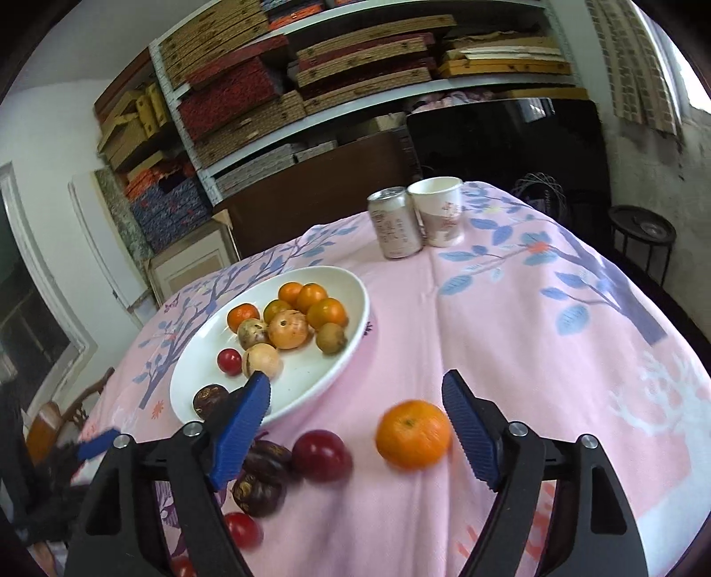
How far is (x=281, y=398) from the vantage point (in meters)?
0.234

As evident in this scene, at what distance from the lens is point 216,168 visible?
1030 millimetres

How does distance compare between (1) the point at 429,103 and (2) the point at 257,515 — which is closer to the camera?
(2) the point at 257,515

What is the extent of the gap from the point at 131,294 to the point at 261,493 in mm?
1570

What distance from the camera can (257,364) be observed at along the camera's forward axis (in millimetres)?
244

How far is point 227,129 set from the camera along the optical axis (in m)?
0.906

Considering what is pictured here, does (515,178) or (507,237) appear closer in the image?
(507,237)

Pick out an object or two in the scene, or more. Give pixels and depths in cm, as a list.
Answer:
- orange (413, 434): 14.0 cm
- pink cloth (511, 320): 20.9 cm
- white plate (351, 293): 30.0 cm

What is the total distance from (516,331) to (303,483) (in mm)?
205

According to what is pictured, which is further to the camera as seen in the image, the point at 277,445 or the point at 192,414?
the point at 192,414

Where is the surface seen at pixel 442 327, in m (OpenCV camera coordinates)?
(0.079, 0.023, 0.244)

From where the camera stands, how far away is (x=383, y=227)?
1.174ft

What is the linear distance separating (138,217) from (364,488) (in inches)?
70.01

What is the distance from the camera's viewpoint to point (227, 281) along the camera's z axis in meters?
0.543

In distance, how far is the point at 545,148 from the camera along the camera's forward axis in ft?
2.633

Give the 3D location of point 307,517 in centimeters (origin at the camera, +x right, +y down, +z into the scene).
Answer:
(-3.4, 14.8, 14.4)

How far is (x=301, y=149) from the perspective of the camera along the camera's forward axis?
1.084m

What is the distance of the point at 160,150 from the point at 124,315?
37.77 inches
